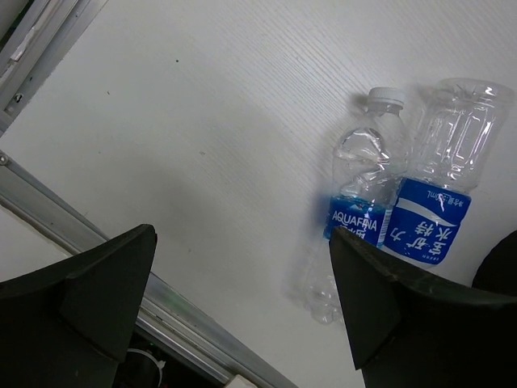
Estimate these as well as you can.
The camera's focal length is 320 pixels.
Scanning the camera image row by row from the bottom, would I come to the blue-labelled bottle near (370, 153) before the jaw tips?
no
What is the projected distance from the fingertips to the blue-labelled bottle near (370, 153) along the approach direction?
~0.155 metres
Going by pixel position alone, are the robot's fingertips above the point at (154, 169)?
no
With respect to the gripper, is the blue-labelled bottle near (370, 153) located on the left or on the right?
right
